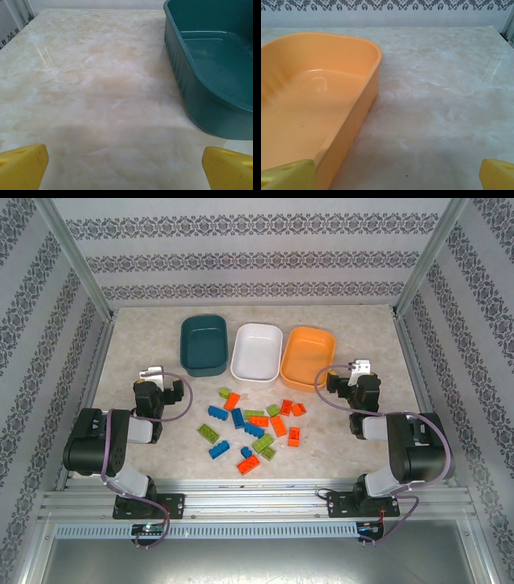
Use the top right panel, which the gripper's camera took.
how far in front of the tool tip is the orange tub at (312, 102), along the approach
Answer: Roughly 14 centimeters.
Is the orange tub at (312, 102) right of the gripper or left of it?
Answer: Left.
